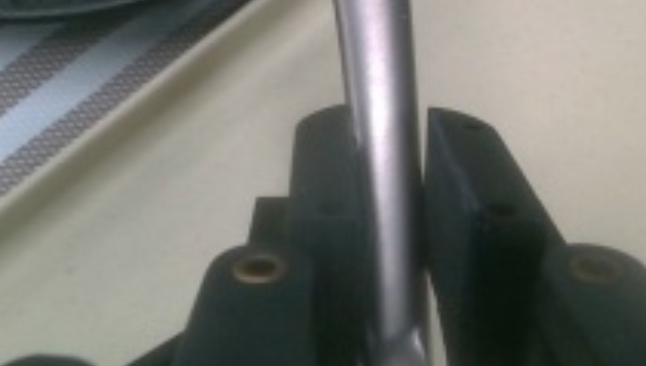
- 40 centimeters: is the point at column 453, row 53 farther than that from the camera? Answer in JSON.
- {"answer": false}
- What's the camera depth reading for the point at column 527, row 10, in cm? Answer in JSON.
- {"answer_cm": 19.1}
- the point at column 638, row 266 further than 4 centimeters from cam
Answer in JSON.
- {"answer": true}
- From the camera, how far is the point at column 287, row 247, in cm? Answer in JSON.
- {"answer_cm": 7.4}
- Please tell me whether the point at column 183, row 284 or the point at column 422, row 207 is farther from the camera. Answer in JSON.
- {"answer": "point at column 183, row 284"}
- Give me the range from the camera to the point at column 493, row 216. Measure in cm. Answer in JSON.
- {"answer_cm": 7.6}
